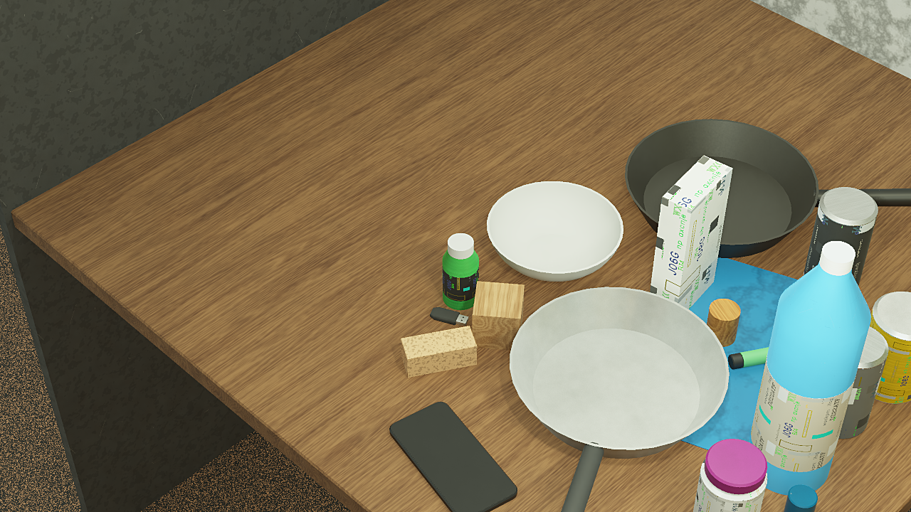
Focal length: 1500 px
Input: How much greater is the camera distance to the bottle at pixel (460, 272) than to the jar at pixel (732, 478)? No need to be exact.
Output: About 0.3 m.
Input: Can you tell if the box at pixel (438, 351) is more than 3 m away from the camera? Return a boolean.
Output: False
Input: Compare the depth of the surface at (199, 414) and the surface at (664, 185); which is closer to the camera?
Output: Pretty sure it's the surface at (664, 185).
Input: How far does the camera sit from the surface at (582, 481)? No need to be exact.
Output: Its depth is about 1.5 m.
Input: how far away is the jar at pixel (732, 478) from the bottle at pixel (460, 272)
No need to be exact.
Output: They're about 0.4 m apart.
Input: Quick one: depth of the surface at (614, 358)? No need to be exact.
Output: 1.7 m from the camera.
